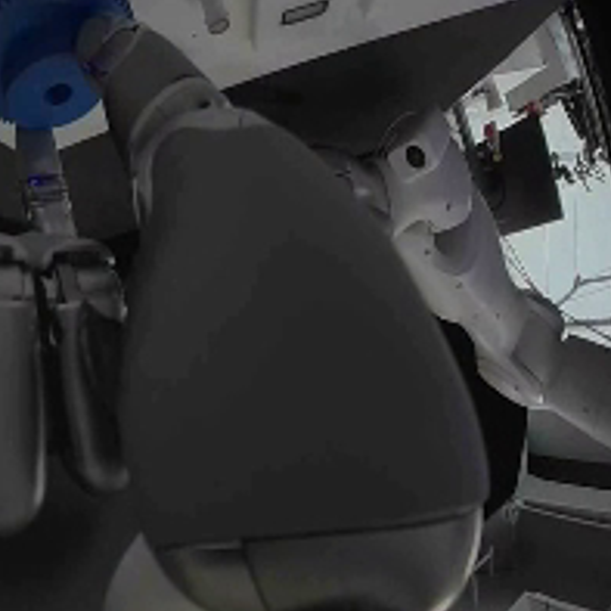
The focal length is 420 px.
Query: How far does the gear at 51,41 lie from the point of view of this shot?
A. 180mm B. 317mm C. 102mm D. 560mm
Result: C. 102mm
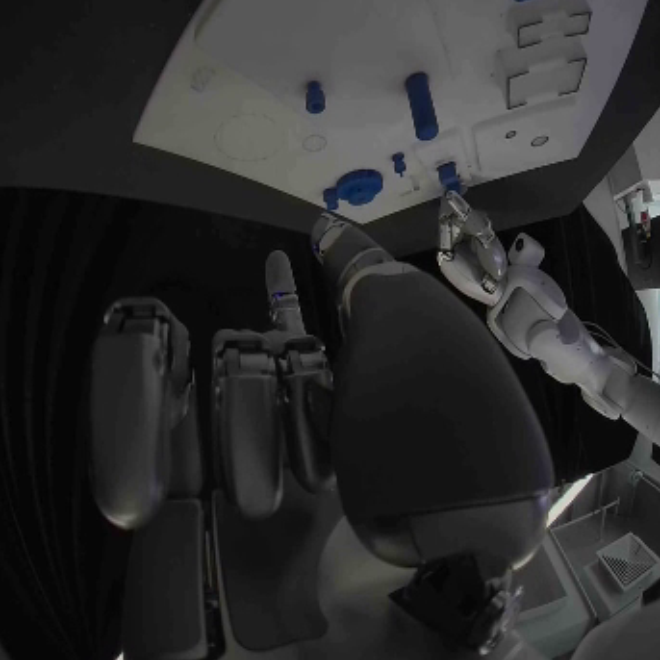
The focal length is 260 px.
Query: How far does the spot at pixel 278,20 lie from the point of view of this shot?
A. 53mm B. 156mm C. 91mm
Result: C. 91mm
